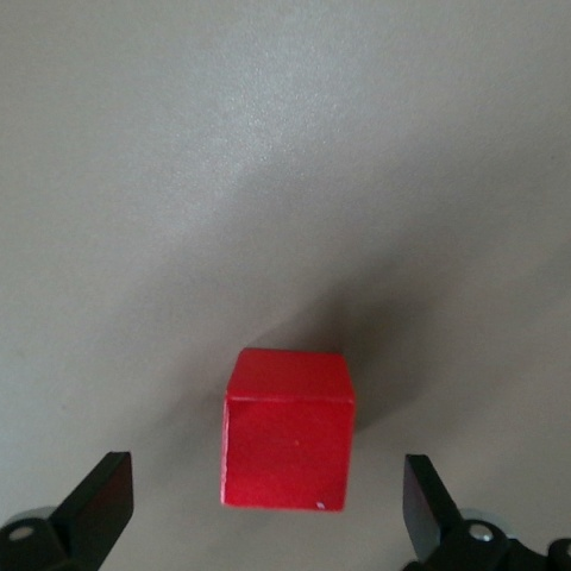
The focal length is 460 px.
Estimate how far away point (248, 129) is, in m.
0.19
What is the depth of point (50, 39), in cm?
18.4
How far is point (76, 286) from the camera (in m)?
0.20
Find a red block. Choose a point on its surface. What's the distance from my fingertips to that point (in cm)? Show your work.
Where the fingertips would meet: at (269, 464), depth ≈ 16.4 cm
Red block: at (290, 401), depth ≈ 16.1 cm
Ahead = object depth − fingertip depth = 16.1 − 16.4 = -0.3 cm
Right of the fingertips ≈ 0.8 cm
Down from the fingertips ≈ -2.4 cm
Distance = √(ahead² + right² + down²) = √((-0.3)² + 0.8² + (-2.4)²) = 2.5 cm
